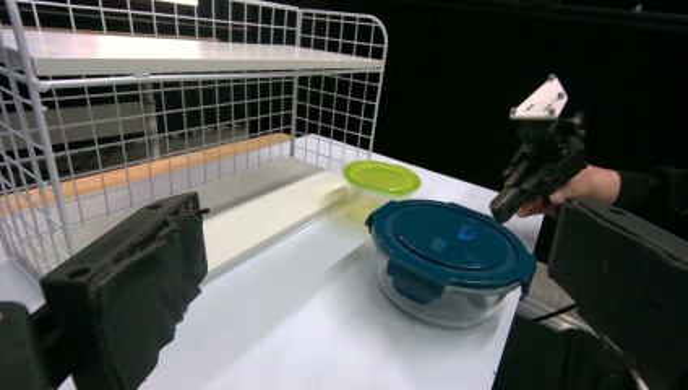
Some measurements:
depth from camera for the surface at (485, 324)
The camera is 33.0 centimeters from the surface at (485, 324).
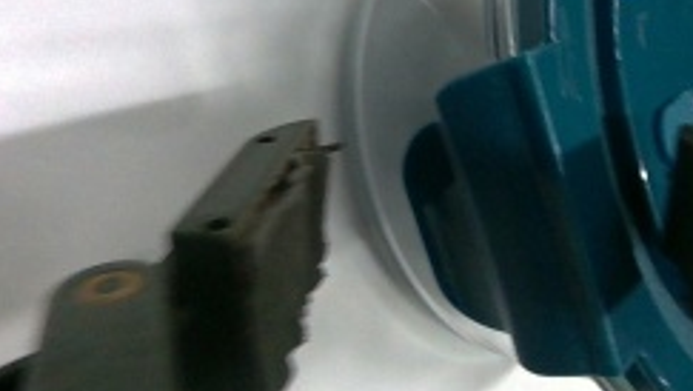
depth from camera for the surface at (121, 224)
The camera is 11.4 centimeters from the surface at (121, 224).
